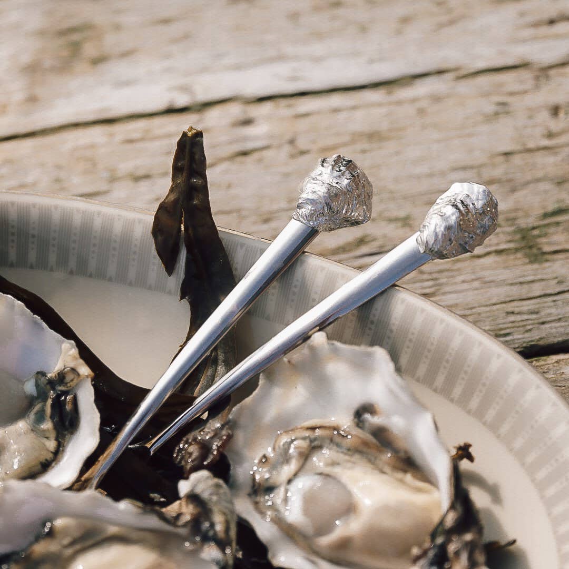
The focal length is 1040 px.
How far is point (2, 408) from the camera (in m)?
0.29
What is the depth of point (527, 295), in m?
0.38
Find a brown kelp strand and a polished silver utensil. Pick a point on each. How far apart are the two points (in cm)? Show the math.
Brown kelp strand: at (197, 254), depth ~ 30.3 cm
Polished silver utensil: at (420, 248), depth ~ 28.9 cm
Gap across the image ~ 6.3 cm
Depth gap = 30.3 - 28.9 = 1.4 cm
Straight-line distance = sqrt(gap across the image**2 + depth gap**2) = sqrt(6.3**2 + 1.4**2) = 6.5 cm
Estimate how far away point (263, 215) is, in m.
0.40
